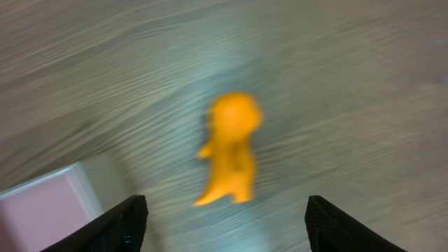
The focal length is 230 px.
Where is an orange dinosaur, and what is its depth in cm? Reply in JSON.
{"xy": [235, 115], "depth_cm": 28.3}
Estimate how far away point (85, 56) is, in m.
0.318
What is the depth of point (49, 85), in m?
0.321
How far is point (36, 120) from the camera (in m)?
0.326
